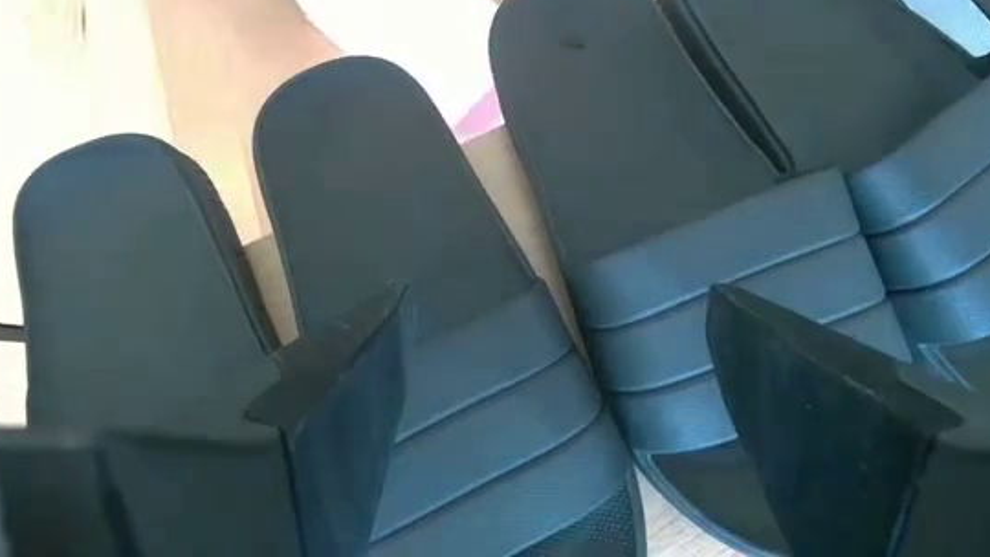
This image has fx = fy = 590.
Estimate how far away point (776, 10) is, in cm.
23.9
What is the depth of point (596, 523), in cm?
17.6
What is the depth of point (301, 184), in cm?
21.9
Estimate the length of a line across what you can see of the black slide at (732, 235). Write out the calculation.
Physical span ~ 8.9 cm
Edge pixels: (573, 295), (846, 193)
Span in pixels = sqrt((846 - 573)**2 + (295 - 193)**2) = 291 px
